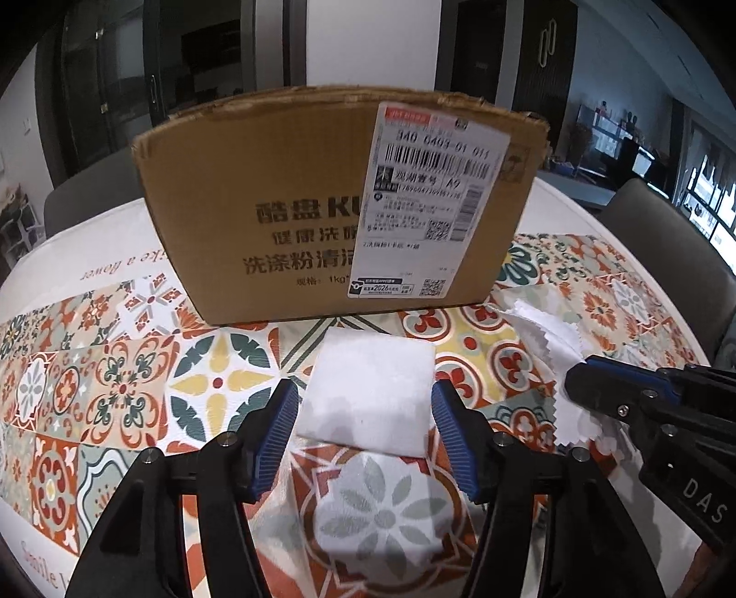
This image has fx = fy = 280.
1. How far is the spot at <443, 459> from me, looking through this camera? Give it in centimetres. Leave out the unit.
14.1
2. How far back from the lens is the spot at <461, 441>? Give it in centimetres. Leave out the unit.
7.9
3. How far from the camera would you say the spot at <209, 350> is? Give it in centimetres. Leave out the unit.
18.5
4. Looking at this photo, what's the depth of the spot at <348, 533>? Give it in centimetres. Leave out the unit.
11.2
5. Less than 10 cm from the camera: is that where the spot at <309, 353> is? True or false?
False
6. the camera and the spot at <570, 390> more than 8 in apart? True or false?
False
